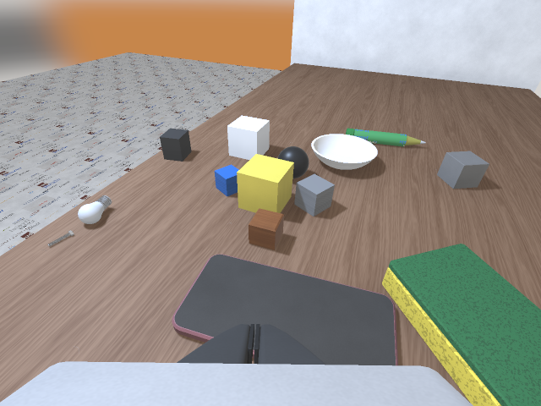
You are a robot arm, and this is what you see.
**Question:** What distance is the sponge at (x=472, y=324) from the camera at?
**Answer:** 188 millimeters.

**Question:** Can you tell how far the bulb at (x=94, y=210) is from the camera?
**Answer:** 287 millimeters.

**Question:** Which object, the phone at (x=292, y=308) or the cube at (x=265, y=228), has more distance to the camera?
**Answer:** The cube.

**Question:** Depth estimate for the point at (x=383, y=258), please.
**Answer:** 269 millimeters.

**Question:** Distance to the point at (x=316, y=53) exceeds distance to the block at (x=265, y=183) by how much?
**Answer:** 592 millimeters.

